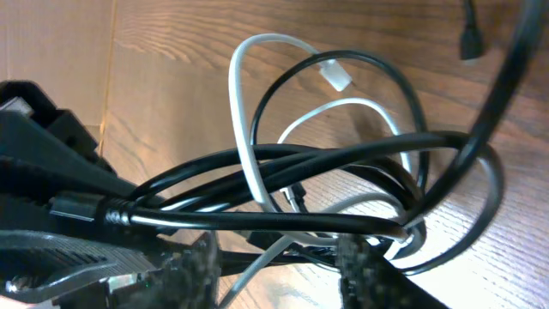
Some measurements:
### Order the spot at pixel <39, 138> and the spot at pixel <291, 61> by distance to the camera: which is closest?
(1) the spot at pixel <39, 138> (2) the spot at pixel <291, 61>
1

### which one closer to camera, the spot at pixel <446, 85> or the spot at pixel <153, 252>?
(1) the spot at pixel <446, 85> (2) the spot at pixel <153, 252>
2

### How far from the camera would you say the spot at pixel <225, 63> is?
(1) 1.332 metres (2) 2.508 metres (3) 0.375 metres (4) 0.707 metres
3

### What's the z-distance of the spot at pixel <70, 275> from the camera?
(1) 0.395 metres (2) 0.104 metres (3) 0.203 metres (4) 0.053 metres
2

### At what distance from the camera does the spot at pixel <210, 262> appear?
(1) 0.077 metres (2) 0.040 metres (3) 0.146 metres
1

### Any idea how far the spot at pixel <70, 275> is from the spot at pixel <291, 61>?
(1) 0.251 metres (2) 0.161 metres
1

